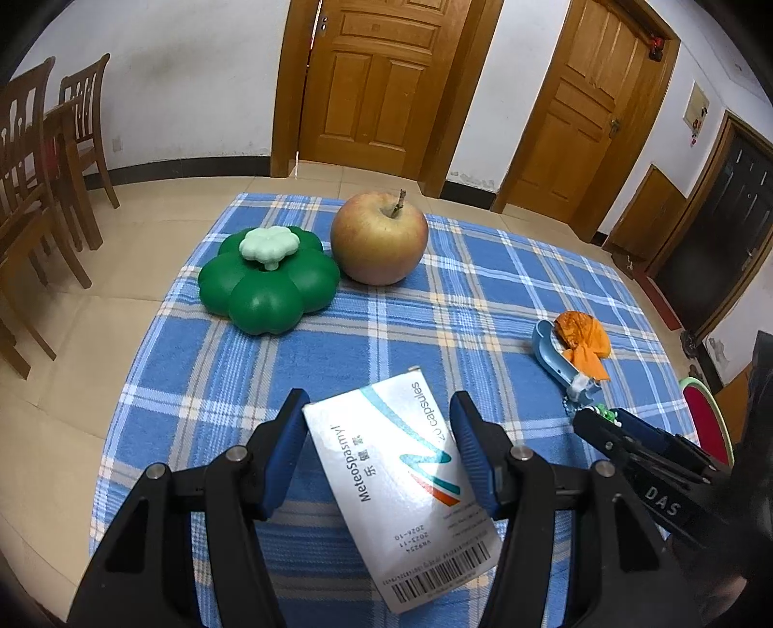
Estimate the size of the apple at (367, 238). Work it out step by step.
Real size ≈ 6.6 cm
Opposite edges: (330, 240), (427, 237)
Apparent size = sqrt((427 - 330)^2 + (240 - 237)^2) = 97 px
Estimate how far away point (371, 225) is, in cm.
18.1
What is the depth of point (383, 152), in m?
1.617
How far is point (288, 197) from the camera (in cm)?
28.9
